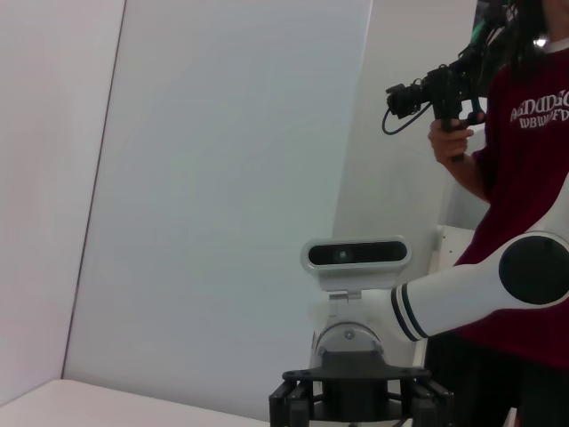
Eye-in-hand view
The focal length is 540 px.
### I want to know how far point (24, 97) is from the camera. Give it in centimeters.
Along the camera's viewing axis, point (24, 97) is 65.6 cm out.

### Depth to point (536, 356), please. Give it in centimeters.
Measured from the camera, point (536, 356) is 86.7 cm away.

### What depth would a depth sensor at the camera report for point (195, 328) in centimeters?
The picture puts point (195, 328) at a depth of 84.5 cm.

### Does point (291, 229) lie beyond 210 cm of the camera?
no

